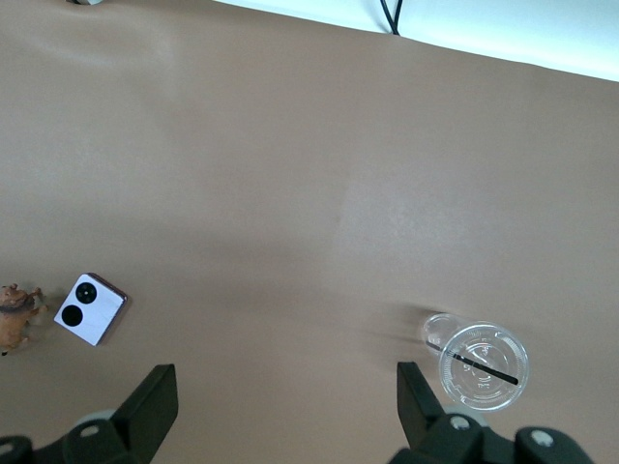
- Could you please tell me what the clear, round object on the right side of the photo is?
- It looks like a clear, transparent glass or cup.
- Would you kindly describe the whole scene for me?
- A plain, beige-brown surface is seen from above, with two dark gripper fingers at the bottom edge. A small brown animal-like figure and a white block with two black dots are on the left, and a clear cup with a thin dark stick is on the right. A bright area with a dark cable shows along the top.
- Find the real distance, not the image one, between the spot at (14,317) and the spot at (91,307).
- 9.8 centimeters
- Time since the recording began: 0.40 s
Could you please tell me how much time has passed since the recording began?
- 0.40 s have passed since the recording began.
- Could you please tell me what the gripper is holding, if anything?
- Nothing; it appears empty.
